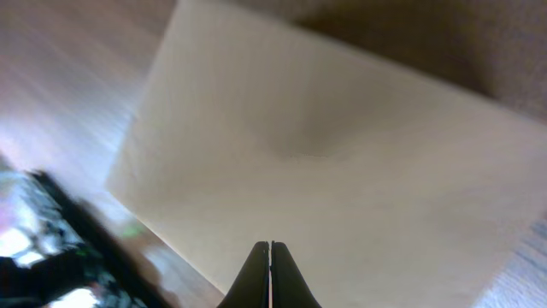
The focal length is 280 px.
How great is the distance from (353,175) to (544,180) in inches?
2.55

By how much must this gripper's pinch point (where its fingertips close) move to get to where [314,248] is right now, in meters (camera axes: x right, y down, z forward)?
(0.021, 0.010, 0.036)

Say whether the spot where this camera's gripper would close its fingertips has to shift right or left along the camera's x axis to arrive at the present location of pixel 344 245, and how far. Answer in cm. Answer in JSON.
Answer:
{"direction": "right", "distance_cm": 3.3}

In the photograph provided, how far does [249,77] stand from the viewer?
14.2cm

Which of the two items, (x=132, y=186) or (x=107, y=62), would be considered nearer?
(x=132, y=186)

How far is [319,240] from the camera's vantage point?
130 millimetres

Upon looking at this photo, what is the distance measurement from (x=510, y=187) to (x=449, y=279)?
0.04 metres

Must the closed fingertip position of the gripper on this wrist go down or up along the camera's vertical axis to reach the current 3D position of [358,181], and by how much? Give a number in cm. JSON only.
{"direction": "up", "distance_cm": 2.2}

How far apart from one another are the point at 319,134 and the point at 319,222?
41 mm

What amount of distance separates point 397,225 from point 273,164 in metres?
0.06

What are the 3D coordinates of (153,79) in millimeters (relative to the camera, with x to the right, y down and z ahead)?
(-73, -46, 172)

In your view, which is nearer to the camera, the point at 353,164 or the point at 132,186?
the point at 353,164

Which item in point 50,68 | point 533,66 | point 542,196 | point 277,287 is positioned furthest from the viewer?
point 50,68

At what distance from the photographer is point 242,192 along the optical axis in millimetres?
147

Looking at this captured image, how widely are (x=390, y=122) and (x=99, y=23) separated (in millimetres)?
379

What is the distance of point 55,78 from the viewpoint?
404 millimetres

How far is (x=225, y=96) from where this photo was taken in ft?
0.49

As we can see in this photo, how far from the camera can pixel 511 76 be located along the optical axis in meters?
0.17

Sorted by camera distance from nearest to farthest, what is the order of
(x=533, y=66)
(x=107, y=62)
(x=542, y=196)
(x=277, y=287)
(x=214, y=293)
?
(x=277, y=287) → (x=542, y=196) → (x=533, y=66) → (x=214, y=293) → (x=107, y=62)

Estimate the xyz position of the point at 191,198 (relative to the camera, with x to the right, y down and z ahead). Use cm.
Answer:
(-4.7, 2.7, 16.4)

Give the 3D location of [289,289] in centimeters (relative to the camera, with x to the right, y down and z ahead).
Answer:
(0.4, 3.0, 6.2)

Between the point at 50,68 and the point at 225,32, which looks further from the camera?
the point at 50,68

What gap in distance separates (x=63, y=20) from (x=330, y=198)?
1.460ft

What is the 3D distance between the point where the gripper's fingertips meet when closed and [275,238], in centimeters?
4.5

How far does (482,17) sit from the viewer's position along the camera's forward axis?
0.18m

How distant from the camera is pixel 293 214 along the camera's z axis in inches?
5.29

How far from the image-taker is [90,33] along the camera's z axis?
0.35 metres
